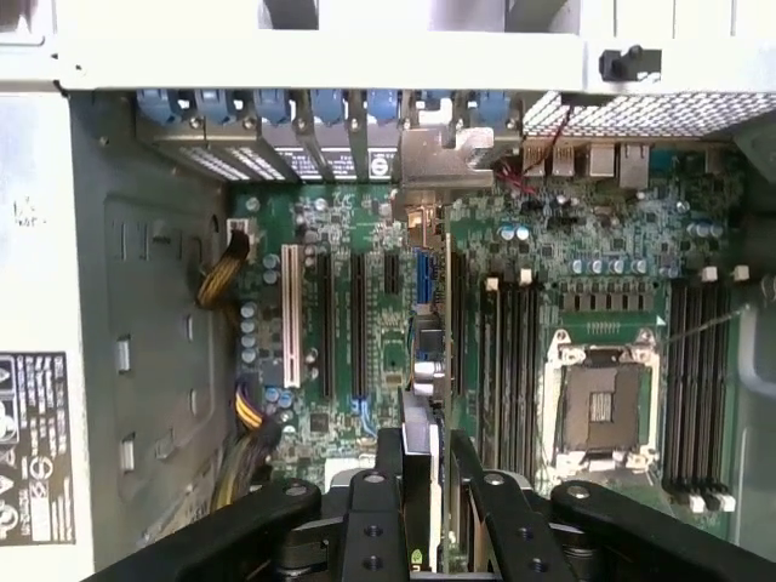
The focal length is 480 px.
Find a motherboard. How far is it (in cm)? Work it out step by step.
Position in the image: (580, 285)
Opposite edges: (240, 318), (735, 345)
Apparent size = sqrt((735 - 240)^2 + (345 - 318)^2) = 496 px
Actual size: about 31.8 cm
Distance = focal length * actual size / apparent size = 480 * 31.8 / 496 = 30.8 cm
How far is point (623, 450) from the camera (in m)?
0.31
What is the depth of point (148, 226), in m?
0.20
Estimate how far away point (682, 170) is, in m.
0.30
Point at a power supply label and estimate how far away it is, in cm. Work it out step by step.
Position in the image: (36, 467)
Opposite edges: (37, 353), (37, 543)
Apparent size = 543 - 353 = 190 px
Actual size: about 6.3 cm
Distance = focal length * actual size / apparent size = 480 * 6.3 / 190 = 15.9 cm
